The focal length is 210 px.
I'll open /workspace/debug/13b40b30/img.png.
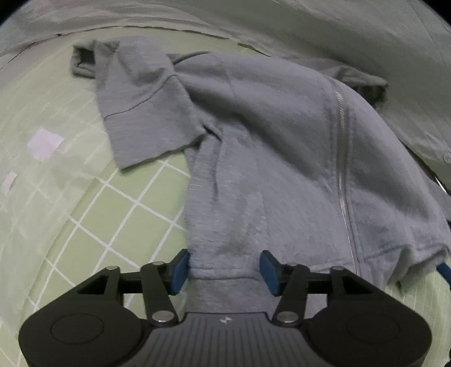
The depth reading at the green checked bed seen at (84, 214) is 152 millimeters.
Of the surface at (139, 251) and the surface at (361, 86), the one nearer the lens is the surface at (139, 251).
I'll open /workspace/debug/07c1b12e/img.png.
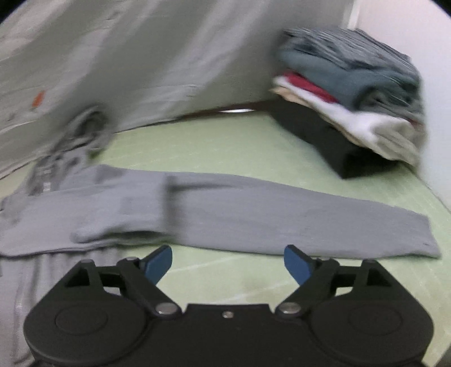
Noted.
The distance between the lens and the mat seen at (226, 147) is 410 millimeters.
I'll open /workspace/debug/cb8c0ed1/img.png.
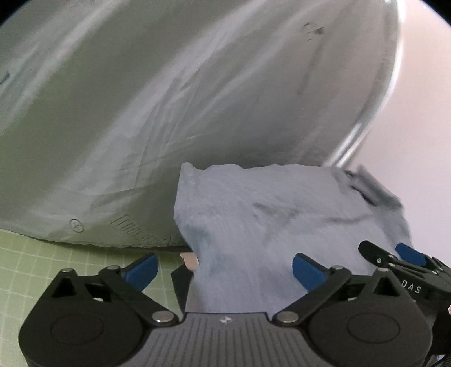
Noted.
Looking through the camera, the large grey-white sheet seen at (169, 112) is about 234 millimeters away.
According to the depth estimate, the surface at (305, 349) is 45 millimeters from the camera.
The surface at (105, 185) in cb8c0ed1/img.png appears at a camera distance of 266 millimeters.
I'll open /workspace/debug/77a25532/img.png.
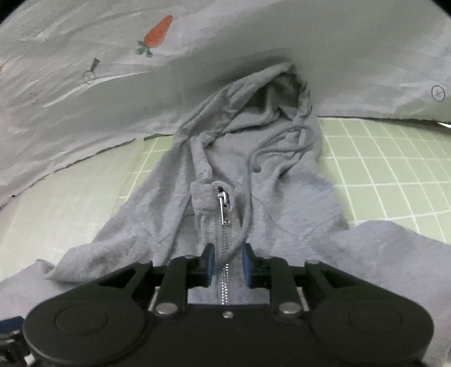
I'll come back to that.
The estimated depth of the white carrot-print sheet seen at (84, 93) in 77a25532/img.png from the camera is 271 millimeters.
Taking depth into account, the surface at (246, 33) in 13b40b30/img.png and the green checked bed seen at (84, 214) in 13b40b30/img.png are 439 millimeters apart.
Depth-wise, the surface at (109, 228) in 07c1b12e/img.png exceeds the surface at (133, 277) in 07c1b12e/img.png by 138 millimeters.
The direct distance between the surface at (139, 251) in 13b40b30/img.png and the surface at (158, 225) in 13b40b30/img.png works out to 26 millimeters.
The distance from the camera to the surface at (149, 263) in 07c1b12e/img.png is 100 millimeters.
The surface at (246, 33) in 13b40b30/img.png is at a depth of 330 millimeters.
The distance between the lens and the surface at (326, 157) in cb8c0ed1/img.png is 350 millimeters.
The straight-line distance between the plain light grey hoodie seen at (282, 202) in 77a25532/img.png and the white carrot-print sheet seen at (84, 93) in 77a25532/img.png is 367 millimeters.
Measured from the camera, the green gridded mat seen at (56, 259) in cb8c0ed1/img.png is 293 millimeters away.
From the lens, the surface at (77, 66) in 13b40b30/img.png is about 228 millimeters away.
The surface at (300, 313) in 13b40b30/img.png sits 61 millimeters from the camera.
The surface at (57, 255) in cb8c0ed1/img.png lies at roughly 300 millimeters from the camera.
